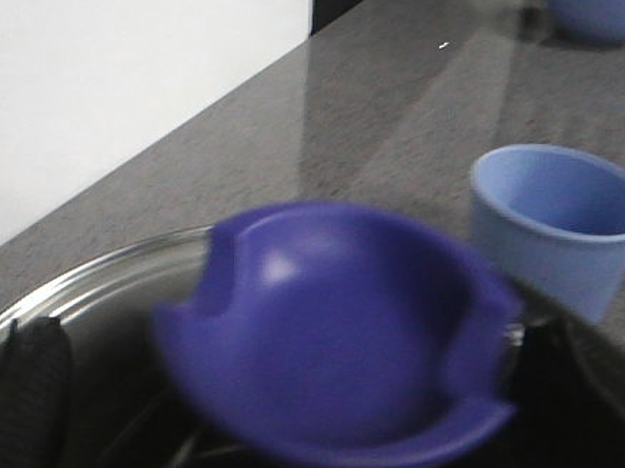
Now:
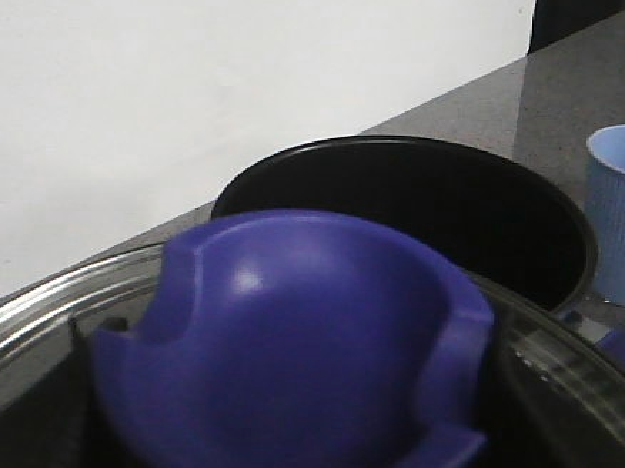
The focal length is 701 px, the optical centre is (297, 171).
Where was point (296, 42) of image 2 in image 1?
[16, 47]
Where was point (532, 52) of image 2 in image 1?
[313, 34]
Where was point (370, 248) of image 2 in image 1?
moved
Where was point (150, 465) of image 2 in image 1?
on the gripper
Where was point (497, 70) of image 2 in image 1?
[280, 60]
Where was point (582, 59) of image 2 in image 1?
[368, 40]
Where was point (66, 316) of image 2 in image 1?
on the gripper
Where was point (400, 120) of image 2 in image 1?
[178, 137]
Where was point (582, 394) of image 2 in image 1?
on the gripper
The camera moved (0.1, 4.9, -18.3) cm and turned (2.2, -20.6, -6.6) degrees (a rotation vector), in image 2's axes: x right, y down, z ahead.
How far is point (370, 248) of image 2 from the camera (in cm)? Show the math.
Match in image 1: it moved, so can't triangulate
Depth ≈ 11.8 cm
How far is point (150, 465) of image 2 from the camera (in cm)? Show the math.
Match in image 1: it moves with the camera, so can't triangulate
Depth ≈ 8.2 cm
